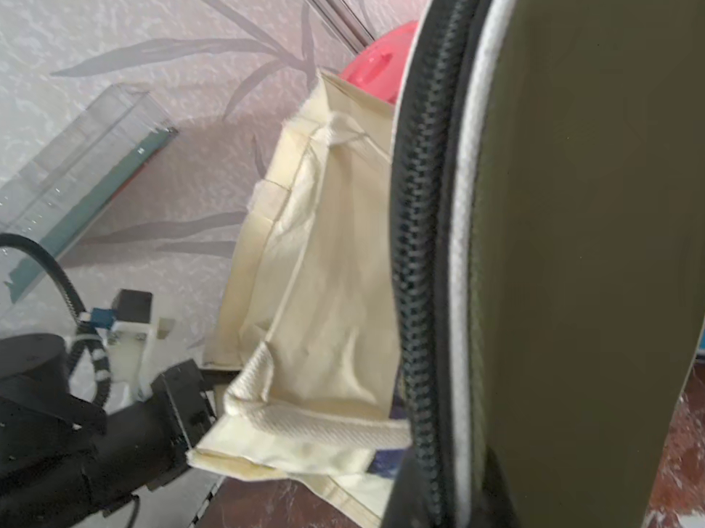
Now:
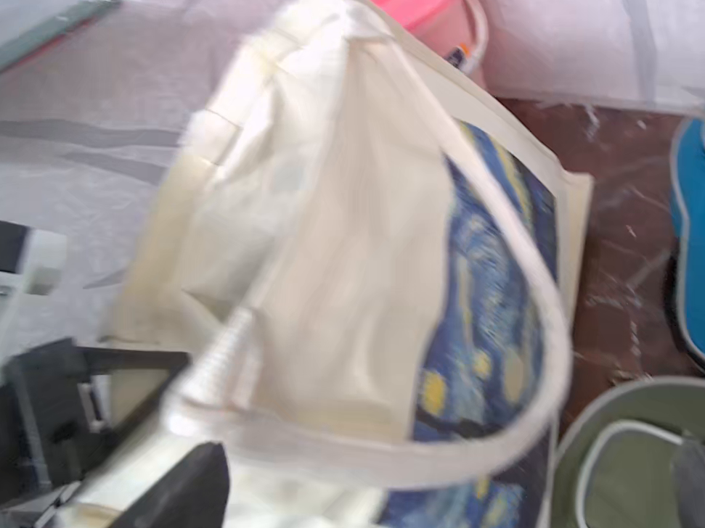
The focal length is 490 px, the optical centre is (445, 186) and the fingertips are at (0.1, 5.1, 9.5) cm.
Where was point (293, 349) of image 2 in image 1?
[296, 363]
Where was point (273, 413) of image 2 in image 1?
[285, 402]
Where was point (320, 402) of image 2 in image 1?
[320, 395]
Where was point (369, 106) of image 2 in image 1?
[357, 187]
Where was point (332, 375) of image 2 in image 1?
[327, 378]
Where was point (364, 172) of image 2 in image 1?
[342, 243]
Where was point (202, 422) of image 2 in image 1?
[242, 408]
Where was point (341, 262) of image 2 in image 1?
[325, 306]
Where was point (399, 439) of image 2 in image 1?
[380, 418]
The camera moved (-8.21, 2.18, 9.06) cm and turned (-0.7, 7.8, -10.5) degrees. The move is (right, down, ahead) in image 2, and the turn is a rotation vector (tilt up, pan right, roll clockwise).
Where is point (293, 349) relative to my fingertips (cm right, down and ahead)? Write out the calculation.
Same point in image 1: (296, 363)
Lens distortion: small
Without the rotation = (296, 363) rotated by (0.7, -7.8, 10.5) degrees = (189, 328)
Shift in x = 189 − 293 = -104 px
Pixels from centre = 189 − 445 = -256 px
Depth = (focal length × move right − pixels from centre × move ahead) ÷ shift = (490 × (-8.21) − (-256) × 9.06) ÷ (-104) = (-4022.9 − (-2319.36)) ÷ (-104) = -1703.54 ÷ (-104) = 16.4 cm
Right of the camera ≈ -5.1 cm
Down from the camera ≈ 5.1 cm
Offset = (right, down, depth) − fingertips = (-5.1, 5.1, 16.4) − (0.1, 5.1, 9.5) = (-5.2, 0.0, 6.9) cm
Is that point where the fingertips would close? no
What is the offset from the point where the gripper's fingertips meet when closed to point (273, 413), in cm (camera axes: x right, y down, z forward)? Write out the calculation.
Same point in image 1: (285, 402)
Lens distortion: small
Without the rotation = (285, 402) rotated by (0.7, -7.8, 10.5) degrees = (169, 367)
Shift in x = 169 − 273 = -104 px
Pixels from centre = 169 − 445 = -276 px
Depth = (focal length × move right − pixels from centre × move ahead) ÷ shift = (490 × (-8.21) − (-276) × 9.06) ÷ (-104) = (-4022.9 − (-2500.56)) ÷ (-104) = -1522.34 ÷ (-104) = 14.6 cm
Right of the camera ≈ -5.1 cm
Down from the camera ≈ 6.3 cm
Offset = (right, down, depth) − fingertips = (-5.1, 6.3, 14.6) − (0.1, 5.1, 9.5) = (-5.2, 1.2, 5.1) cm
Is that point where the fingertips would close? no
